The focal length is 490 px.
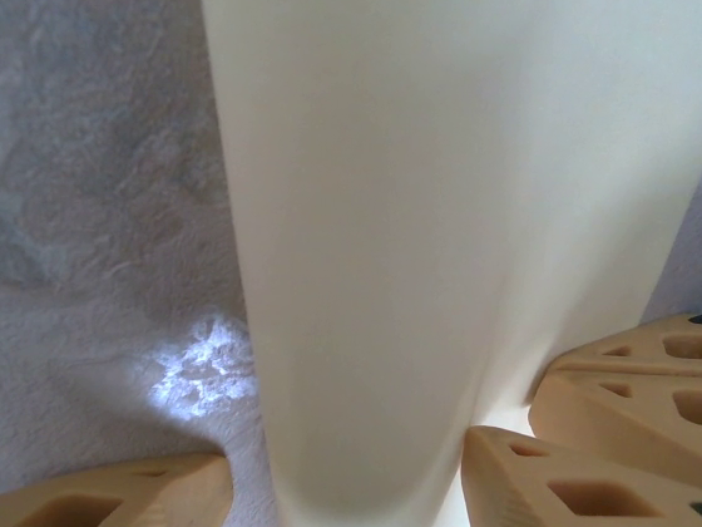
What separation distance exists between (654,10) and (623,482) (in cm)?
6.4

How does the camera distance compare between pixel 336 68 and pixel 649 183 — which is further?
pixel 649 183

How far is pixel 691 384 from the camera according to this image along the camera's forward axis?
0.310ft

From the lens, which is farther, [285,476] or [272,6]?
[285,476]

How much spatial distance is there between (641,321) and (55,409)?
0.377ft

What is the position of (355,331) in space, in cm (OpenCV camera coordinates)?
(0.1, 1.1, 7.7)

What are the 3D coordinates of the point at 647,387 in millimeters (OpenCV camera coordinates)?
(57, 24, 95)

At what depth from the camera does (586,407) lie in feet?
0.315

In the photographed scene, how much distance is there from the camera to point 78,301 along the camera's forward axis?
0.196 ft

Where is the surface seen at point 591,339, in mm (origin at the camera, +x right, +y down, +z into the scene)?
(51, 16, 106)

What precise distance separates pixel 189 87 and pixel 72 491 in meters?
0.060

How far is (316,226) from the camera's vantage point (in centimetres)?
6.5

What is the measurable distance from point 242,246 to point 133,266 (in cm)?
1.4

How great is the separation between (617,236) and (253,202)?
0.066 meters

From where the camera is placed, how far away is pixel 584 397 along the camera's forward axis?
96mm

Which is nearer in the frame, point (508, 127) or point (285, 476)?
point (508, 127)

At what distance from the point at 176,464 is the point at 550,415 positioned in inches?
2.98

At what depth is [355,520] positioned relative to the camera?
105mm

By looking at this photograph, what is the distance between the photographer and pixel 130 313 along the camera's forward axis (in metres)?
0.063

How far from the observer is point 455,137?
6.5cm

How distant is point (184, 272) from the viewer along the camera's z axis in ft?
0.206
